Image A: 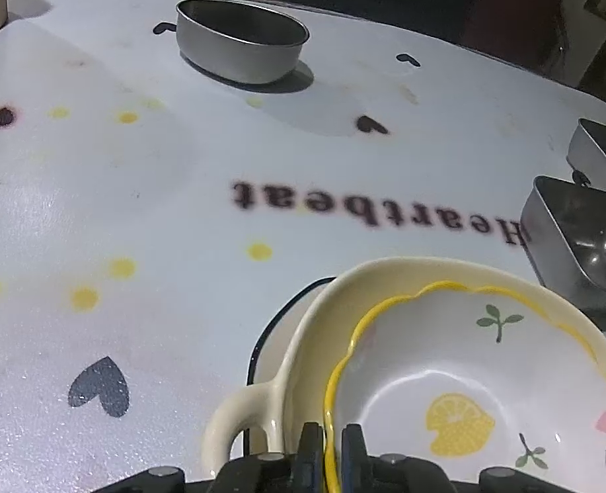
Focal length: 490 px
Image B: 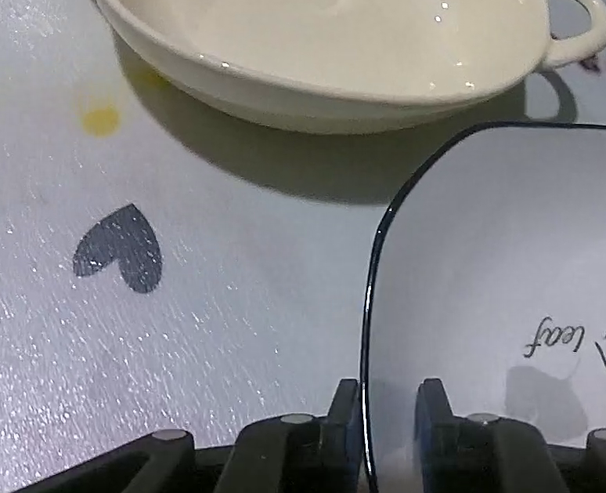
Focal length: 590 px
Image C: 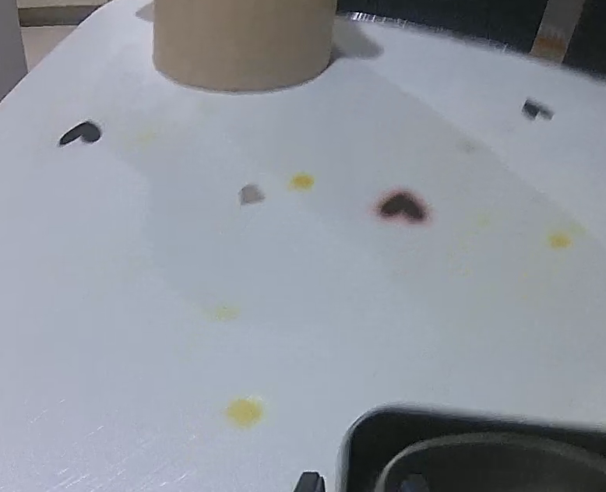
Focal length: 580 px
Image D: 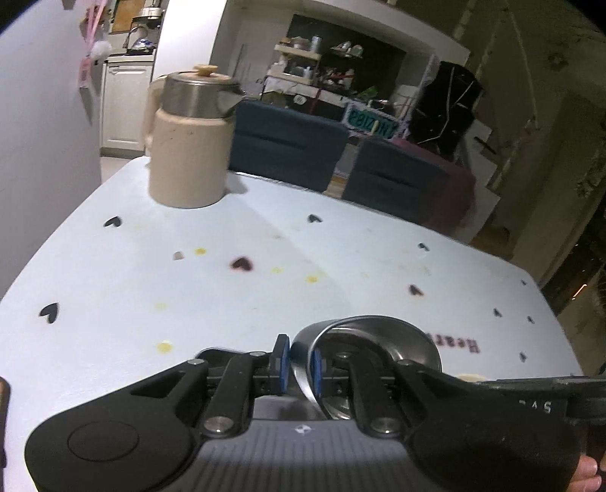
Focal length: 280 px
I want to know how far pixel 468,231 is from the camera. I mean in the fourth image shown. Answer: roughly 91.1 in
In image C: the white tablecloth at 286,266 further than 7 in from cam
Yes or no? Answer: yes
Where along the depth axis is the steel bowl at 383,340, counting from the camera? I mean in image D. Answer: roughly 7.4 in
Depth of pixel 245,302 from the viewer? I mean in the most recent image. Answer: roughly 13.2 in
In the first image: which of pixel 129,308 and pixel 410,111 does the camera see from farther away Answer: pixel 410,111
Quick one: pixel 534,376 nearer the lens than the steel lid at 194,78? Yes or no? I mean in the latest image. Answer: no
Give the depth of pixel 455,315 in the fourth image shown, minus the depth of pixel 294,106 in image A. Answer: 2.4 in
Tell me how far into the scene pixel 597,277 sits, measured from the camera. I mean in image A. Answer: roughly 13.5 in
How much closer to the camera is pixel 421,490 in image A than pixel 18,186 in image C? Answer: 9.6 in
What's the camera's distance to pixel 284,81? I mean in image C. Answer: roughly 16.6 in
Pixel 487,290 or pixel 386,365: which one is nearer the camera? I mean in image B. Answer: pixel 386,365
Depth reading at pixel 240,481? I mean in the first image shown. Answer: roughly 3.6 in
